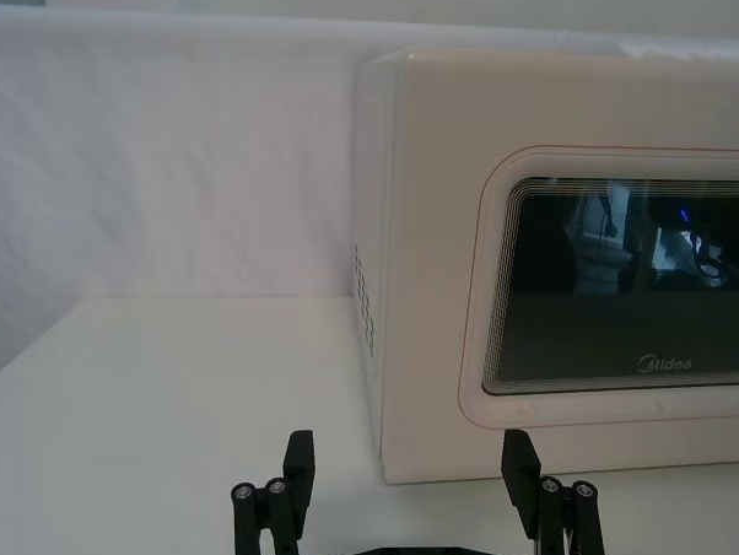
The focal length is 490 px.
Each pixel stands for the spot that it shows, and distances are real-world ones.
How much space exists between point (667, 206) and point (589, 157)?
2.23 inches

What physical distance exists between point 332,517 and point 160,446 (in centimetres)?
13.6

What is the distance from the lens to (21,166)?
0.490 m

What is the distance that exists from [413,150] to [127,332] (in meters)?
0.388

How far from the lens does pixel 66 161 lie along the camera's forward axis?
1.614 feet

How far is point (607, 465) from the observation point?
0.308 m

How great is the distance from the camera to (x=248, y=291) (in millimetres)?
568

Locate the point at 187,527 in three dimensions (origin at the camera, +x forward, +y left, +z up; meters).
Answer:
(0.291, 0.109, -0.149)

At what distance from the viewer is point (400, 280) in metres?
0.241

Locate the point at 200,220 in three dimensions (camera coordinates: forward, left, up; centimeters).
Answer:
(53.0, 18.2, 6.2)

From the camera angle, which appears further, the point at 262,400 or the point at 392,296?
the point at 262,400

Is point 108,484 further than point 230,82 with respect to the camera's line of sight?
No

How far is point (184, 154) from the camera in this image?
500 mm

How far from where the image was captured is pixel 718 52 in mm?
503

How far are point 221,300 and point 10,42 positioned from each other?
1.006 feet

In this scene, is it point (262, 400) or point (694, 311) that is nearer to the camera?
point (694, 311)

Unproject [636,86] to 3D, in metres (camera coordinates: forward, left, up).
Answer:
(0.209, -0.117, 0.084)

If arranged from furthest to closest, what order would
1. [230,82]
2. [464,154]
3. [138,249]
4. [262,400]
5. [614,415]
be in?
[138,249]
[230,82]
[262,400]
[614,415]
[464,154]

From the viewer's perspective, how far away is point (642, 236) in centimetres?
25.0

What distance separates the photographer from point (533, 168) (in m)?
0.223

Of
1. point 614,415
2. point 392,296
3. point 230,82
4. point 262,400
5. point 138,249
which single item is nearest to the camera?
point 392,296

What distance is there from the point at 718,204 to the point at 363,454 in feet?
0.883

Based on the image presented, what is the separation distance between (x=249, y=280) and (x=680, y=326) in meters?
0.430
